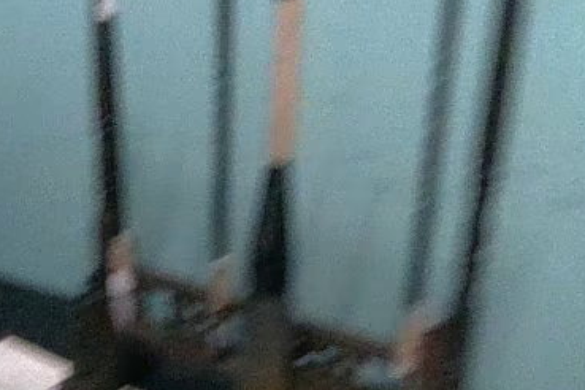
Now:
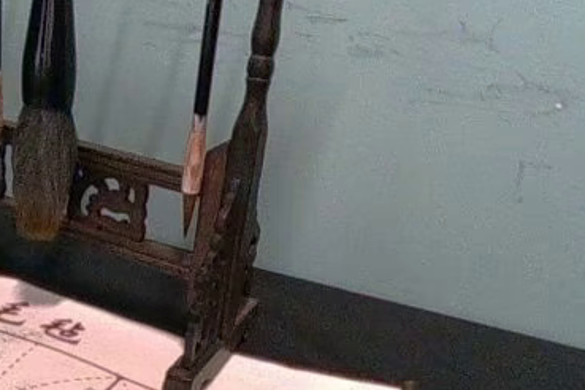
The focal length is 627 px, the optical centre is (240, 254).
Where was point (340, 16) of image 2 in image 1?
[541, 169]
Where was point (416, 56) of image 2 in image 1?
out of view
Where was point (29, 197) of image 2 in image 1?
[253, 370]
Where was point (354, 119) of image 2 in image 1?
[562, 266]
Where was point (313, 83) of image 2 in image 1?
[515, 231]
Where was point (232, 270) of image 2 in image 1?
out of view
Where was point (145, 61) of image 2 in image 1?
[345, 213]
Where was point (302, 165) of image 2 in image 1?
[507, 310]
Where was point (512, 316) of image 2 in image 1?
out of view
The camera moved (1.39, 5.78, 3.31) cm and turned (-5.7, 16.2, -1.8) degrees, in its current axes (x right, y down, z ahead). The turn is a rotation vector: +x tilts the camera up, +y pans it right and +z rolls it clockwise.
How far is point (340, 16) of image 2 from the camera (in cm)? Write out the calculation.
In image 1: (541, 169)
Lens distortion: small
Corrected for the turn = (541, 169) rotated by (5.7, -16.2, 1.8) degrees = (351, 121)
Disparity in y = 121 - 16 = 105 px
Pixels from centre = 121 - 254 = -133 px
Depth = (focal length * move down - pixels from centre * move ahead) / disparity = (627 * 5.78 - (-133) * 3.31) / 105 = (3624.06 - (-440.23)) / 105 = 4064.29 / 105 = 38.7 cm
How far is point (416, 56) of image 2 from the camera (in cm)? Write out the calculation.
In image 1: out of view, so can't triangulate
Depth ~ 38.2 cm
